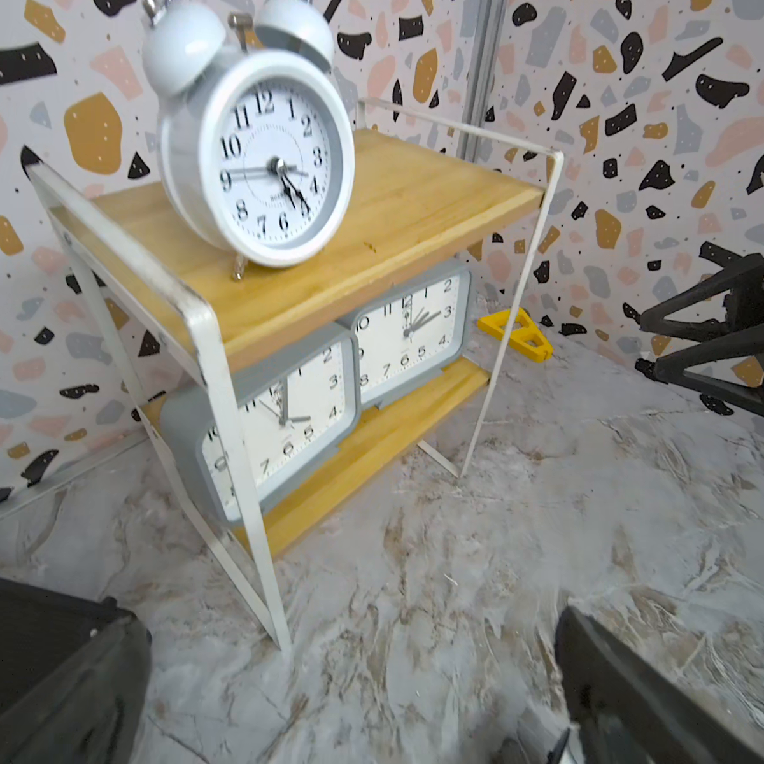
Are the gripper fingertips closer than 0.5 m to the grey clock at (298, 393)?
Yep.
